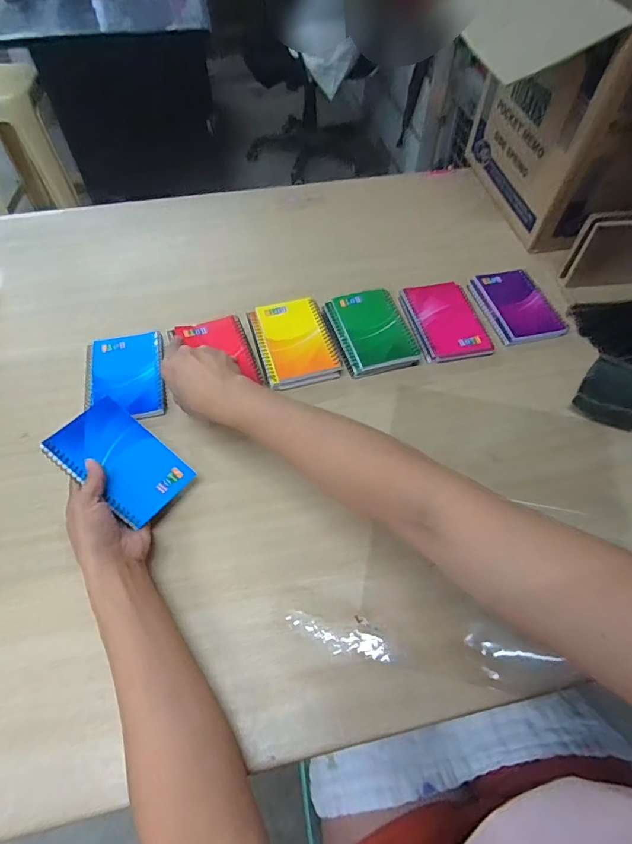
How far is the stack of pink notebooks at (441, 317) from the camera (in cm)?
61.2
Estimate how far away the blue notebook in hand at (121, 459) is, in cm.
46.5
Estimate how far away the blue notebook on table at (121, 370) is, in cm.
55.9
